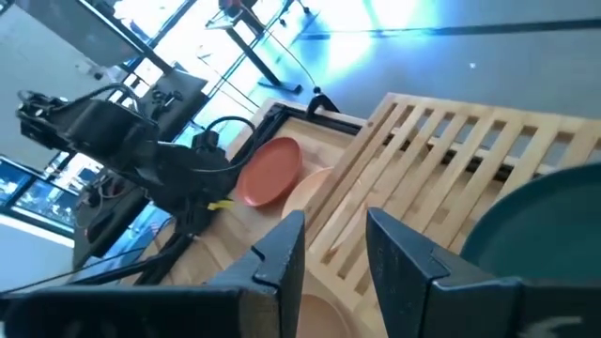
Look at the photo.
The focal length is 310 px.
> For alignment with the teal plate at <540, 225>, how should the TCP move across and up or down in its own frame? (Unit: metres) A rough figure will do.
Right by 0.15 metres, down by 0.05 metres.
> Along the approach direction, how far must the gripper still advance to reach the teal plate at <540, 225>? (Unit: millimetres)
87 millimetres.
